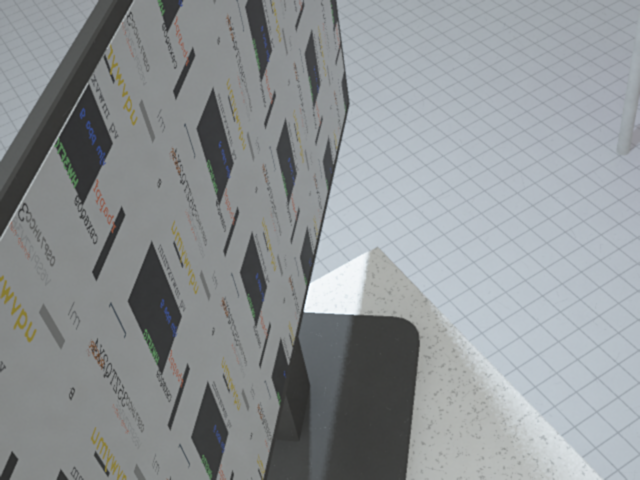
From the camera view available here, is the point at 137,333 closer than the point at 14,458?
No

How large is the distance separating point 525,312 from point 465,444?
978 millimetres

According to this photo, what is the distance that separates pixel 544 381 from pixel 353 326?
2.789ft

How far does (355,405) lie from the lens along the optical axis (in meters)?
0.724

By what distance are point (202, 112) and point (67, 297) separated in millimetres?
155

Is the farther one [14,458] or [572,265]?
[572,265]

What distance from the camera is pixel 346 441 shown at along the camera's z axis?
2.303ft

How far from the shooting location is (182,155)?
15.67 inches

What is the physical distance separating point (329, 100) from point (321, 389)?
0.823 ft

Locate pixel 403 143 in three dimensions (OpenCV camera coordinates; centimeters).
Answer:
(19.8, -22.9, 201.6)

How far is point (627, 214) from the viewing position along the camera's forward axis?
5.815 feet

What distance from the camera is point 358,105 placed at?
213.7 cm

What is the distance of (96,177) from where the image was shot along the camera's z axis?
0.314 meters

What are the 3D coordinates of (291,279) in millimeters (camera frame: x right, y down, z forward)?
(-21, 29, 619)

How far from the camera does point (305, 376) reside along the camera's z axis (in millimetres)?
722

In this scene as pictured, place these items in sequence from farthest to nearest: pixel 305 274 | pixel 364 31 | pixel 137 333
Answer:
pixel 364 31 > pixel 305 274 > pixel 137 333

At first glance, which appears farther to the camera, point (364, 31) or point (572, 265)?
point (364, 31)

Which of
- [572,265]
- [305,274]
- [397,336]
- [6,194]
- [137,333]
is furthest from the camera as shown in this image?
[572,265]

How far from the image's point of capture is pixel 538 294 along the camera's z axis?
5.448 feet

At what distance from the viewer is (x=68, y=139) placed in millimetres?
292

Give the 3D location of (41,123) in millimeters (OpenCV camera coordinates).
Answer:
(-91, -38, 277)

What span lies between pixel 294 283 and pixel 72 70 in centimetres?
35.1

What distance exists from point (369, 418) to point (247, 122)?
31.8 centimetres
